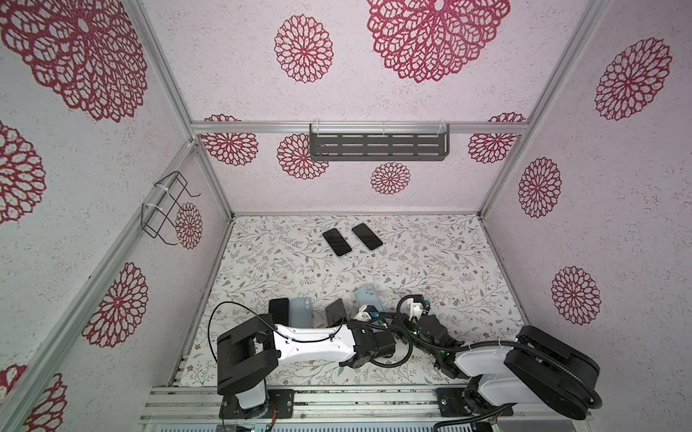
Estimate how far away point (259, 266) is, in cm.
105.9
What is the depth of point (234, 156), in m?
1.04
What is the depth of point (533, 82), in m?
0.85
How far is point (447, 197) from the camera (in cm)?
122.7
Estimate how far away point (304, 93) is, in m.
0.87
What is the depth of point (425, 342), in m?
0.68
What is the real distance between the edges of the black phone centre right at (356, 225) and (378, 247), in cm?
14.3
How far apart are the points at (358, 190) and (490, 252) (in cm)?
61.3
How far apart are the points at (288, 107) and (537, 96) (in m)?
0.82
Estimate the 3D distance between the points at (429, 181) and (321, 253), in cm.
55.7
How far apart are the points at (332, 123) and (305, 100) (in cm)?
11.2
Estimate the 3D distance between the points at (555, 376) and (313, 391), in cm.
60.4
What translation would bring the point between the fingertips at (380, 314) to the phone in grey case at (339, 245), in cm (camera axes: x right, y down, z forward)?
-13.4, -21.5, 26.0
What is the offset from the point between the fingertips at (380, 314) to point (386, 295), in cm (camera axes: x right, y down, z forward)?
4.0, -3.7, 12.1
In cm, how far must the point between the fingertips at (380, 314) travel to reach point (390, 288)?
16.0
